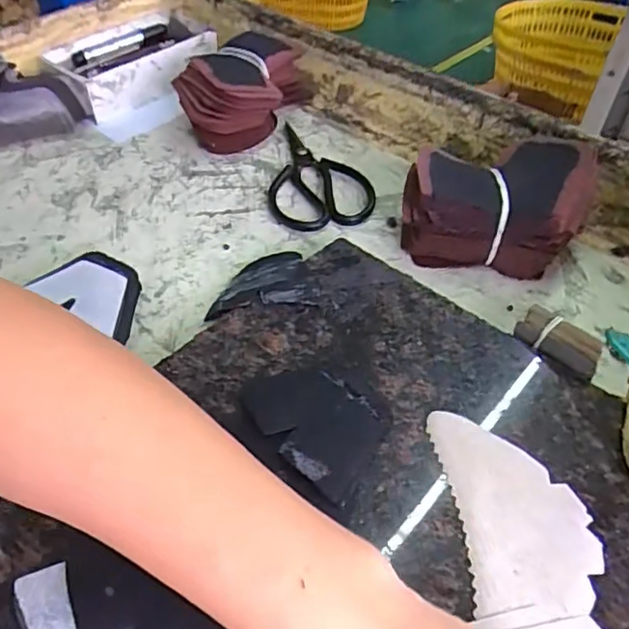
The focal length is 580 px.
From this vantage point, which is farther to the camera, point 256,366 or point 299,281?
point 299,281

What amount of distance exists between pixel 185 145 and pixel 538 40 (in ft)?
5.503

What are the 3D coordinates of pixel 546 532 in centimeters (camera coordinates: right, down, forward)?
(12.7, 11.9, 31.5)

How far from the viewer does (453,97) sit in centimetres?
55.1

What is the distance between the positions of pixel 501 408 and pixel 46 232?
412 mm

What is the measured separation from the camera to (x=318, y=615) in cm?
18.6

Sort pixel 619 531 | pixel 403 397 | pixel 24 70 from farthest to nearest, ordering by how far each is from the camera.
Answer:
pixel 24 70, pixel 403 397, pixel 619 531

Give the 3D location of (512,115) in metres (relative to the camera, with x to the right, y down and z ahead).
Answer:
(0.181, -0.182, 0.528)

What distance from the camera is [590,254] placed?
50.4cm

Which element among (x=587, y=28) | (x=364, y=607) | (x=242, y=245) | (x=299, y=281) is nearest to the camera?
(x=364, y=607)

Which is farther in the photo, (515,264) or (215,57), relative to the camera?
(215,57)

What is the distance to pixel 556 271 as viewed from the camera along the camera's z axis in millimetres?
487

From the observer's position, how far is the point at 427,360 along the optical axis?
400 mm

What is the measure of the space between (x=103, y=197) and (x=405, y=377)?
343 millimetres

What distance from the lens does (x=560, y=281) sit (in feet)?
1.584

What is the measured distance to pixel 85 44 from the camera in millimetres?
663

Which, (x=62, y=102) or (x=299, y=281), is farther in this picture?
(x=62, y=102)

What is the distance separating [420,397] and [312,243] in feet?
0.635

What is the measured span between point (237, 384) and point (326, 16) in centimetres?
211.9

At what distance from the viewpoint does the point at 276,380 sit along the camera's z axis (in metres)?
0.387

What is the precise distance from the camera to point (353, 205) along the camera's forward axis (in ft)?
1.777

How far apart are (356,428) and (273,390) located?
0.200 ft

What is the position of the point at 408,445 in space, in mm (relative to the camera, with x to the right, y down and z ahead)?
(58, 81, 357)
